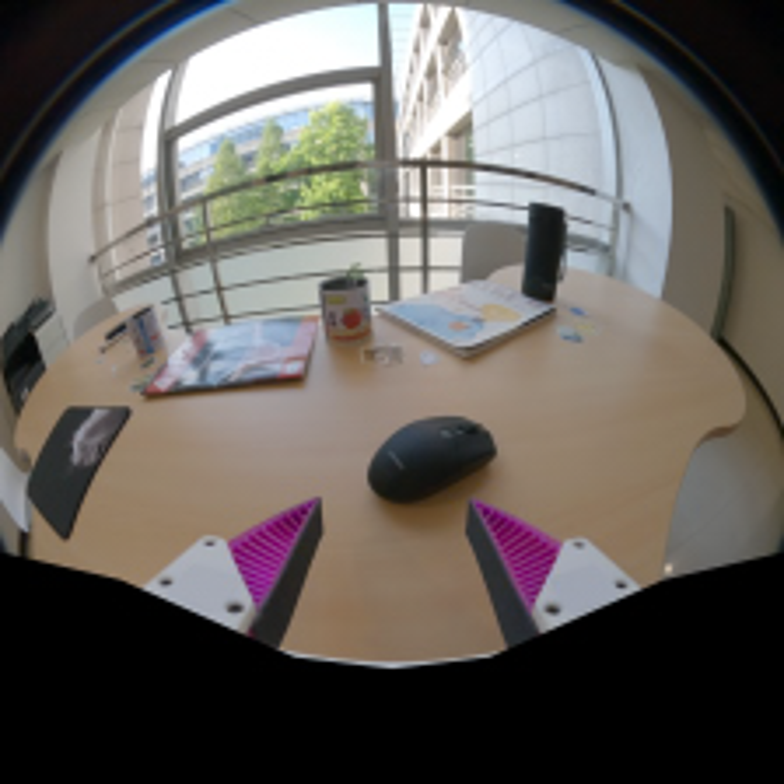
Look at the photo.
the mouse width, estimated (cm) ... 5.2
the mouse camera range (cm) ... 22.2
